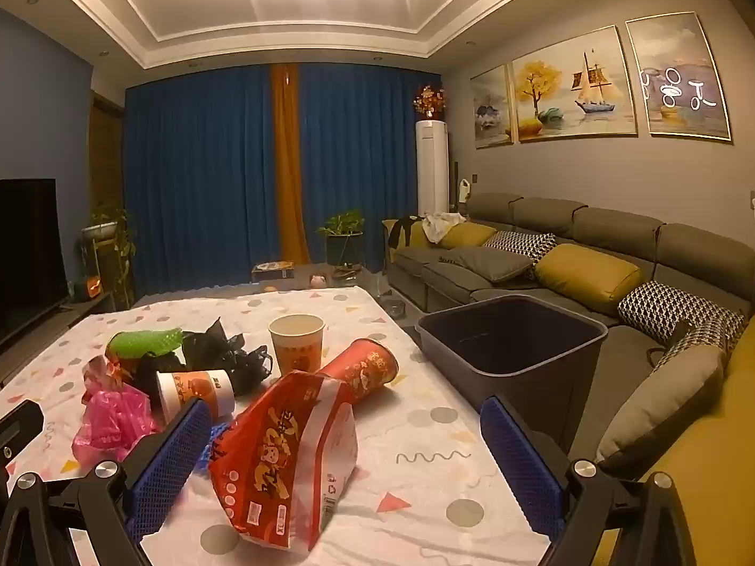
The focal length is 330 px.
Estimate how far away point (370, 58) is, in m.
2.795
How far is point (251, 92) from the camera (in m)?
2.851
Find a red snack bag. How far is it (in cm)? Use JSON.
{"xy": [286, 462], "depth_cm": 23.7}
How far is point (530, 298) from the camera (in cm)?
51.6
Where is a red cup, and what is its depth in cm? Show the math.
Pixel: (361, 369)
Endpoints: (344, 349), (377, 390)
Size in pixels = sqrt((377 - 344)^2 + (390 - 349)^2) = 53 px
True size ≈ 6.2 cm
Distance from the camera = focal length * true size / size in pixels = 330 * 6.2 / 53 = 38.6 cm
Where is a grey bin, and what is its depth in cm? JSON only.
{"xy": [510, 345], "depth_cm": 55.7}
